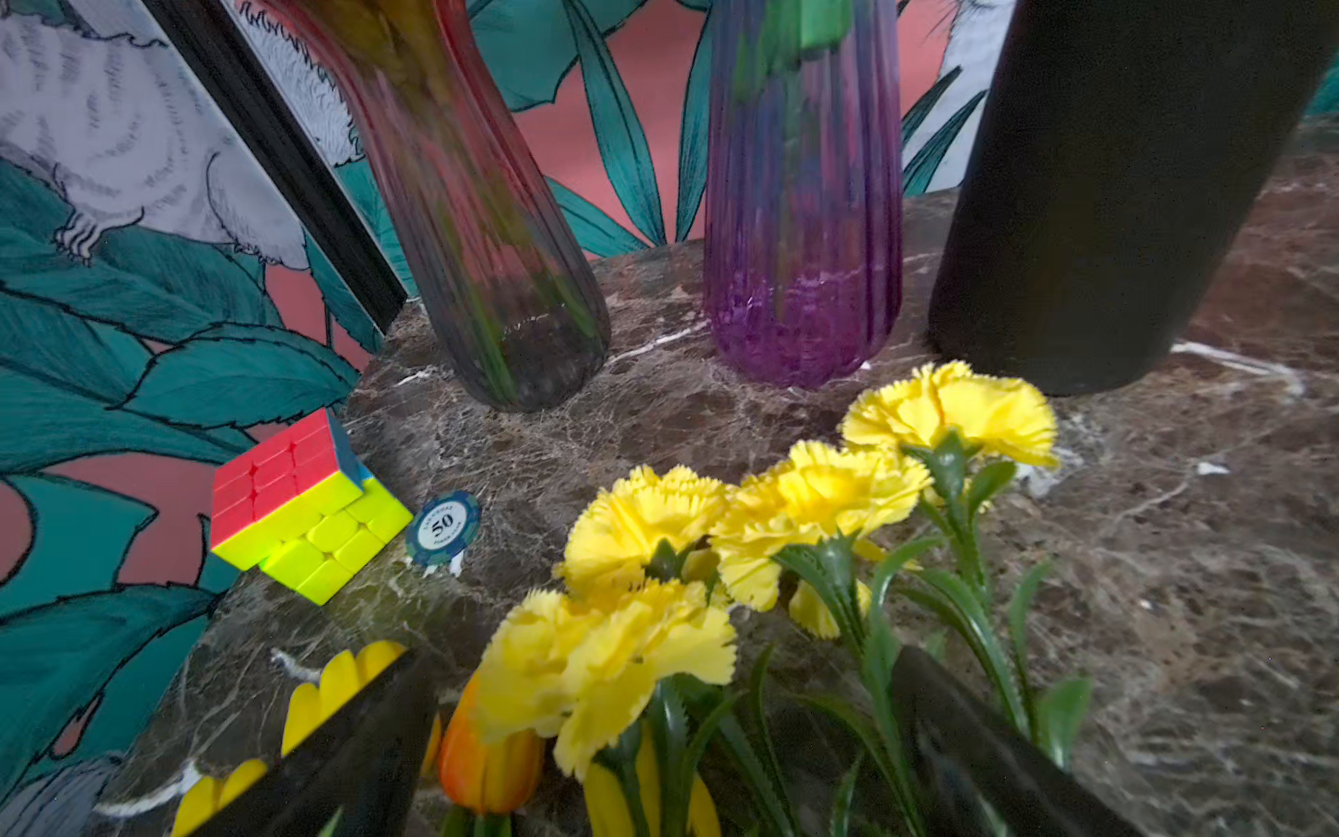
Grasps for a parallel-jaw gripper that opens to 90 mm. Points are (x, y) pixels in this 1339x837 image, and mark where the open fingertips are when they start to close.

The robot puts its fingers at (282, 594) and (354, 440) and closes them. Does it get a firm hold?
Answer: Yes

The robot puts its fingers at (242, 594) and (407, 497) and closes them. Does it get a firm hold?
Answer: Yes

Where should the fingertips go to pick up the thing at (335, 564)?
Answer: [[237, 575], [393, 453]]

